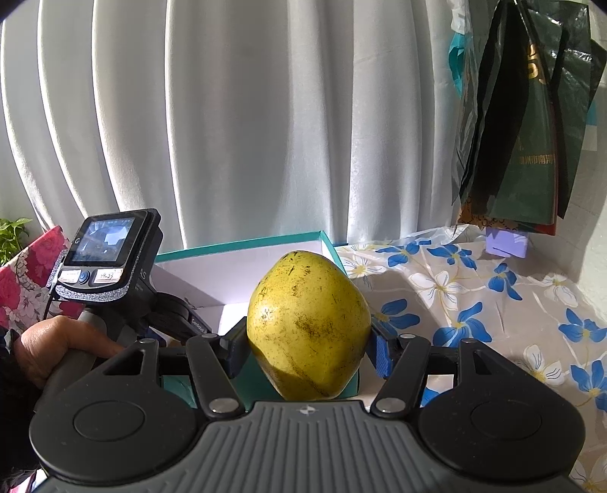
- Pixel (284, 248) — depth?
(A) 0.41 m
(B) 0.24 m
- A
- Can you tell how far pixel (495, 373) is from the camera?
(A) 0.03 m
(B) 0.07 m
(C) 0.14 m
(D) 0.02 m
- B
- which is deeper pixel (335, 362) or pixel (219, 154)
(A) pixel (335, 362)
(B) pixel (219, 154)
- B
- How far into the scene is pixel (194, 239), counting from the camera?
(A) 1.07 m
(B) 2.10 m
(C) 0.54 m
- C
